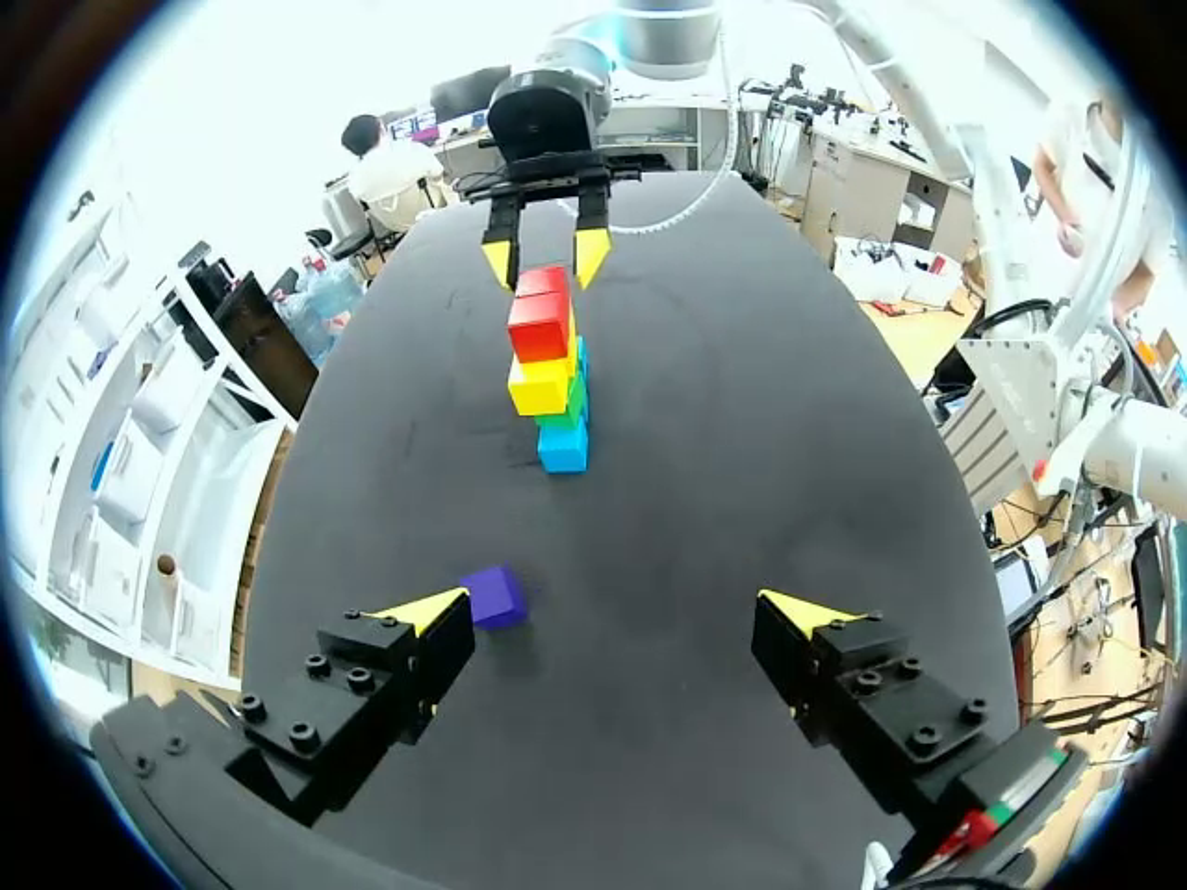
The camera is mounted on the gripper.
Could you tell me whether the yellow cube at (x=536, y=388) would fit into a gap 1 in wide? No.
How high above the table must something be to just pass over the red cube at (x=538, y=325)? It reaches 4.7 in.
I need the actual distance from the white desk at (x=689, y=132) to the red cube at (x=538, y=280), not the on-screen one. Somewhere around 113.0 in.
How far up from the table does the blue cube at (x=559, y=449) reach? I'd say 1.3 in.
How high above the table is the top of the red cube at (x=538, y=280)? It reaches 4.7 in.
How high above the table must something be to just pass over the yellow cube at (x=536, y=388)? Its top is 3.5 in up.
